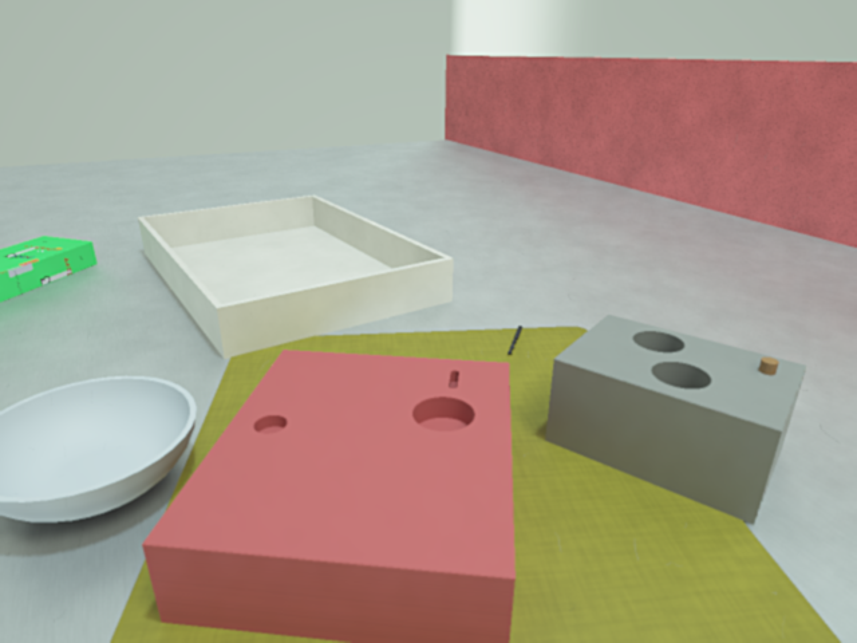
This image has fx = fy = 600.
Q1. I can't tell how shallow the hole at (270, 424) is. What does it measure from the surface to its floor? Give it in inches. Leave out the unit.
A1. 0.3

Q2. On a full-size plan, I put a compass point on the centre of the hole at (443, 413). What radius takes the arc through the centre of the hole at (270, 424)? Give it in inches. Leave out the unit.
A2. 3.4

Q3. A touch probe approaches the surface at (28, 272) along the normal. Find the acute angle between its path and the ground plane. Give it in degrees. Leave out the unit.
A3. 1

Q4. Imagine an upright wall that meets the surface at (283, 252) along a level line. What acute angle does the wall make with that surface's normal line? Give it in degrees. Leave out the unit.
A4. 0

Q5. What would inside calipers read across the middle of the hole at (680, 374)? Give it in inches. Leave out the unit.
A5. 1.2

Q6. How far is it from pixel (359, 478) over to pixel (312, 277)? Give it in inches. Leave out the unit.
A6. 14.7

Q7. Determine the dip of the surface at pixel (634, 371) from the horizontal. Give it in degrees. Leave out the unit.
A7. 0

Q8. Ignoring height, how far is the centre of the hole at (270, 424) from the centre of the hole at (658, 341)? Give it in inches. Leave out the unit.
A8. 9.0

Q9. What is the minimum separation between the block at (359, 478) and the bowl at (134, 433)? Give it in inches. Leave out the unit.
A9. 1.0

